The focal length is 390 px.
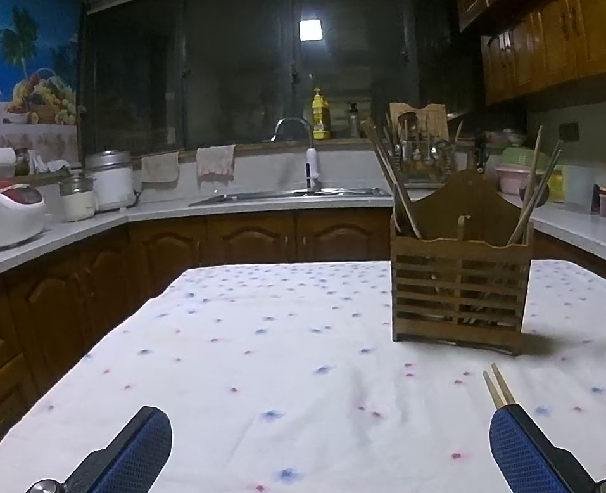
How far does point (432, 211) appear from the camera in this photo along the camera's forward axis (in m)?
0.429

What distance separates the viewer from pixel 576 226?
2.664 ft

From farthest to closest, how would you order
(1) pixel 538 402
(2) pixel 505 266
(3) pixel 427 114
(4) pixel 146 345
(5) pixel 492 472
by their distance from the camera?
(3) pixel 427 114
(4) pixel 146 345
(2) pixel 505 266
(1) pixel 538 402
(5) pixel 492 472

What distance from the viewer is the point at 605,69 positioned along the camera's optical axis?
0.830m

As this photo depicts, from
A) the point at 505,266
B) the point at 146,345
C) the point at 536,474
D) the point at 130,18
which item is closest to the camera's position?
the point at 536,474

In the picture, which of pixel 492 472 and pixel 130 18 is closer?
pixel 492 472

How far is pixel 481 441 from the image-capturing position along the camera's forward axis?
0.233 meters

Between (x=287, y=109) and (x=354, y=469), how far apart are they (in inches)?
81.19

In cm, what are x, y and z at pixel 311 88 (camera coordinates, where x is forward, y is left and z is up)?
(205.2, -3.5, 88.0)

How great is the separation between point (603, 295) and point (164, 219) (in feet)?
4.803

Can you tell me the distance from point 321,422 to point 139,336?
0.273 m

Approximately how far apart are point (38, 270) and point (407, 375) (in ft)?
3.655

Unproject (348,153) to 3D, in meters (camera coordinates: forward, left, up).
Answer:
(1.918, -0.222, 0.468)

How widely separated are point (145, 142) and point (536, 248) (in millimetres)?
2112

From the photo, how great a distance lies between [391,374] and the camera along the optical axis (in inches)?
13.46

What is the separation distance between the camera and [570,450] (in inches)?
8.02

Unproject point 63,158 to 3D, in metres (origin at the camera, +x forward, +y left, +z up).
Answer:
(1.975, 1.421, 0.561)

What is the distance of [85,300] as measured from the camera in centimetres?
122.4

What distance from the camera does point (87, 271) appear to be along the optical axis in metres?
1.247

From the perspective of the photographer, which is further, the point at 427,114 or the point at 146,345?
the point at 427,114

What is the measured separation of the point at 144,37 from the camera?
206.5cm

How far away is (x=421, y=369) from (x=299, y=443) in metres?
0.148

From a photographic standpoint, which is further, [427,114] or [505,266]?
[427,114]
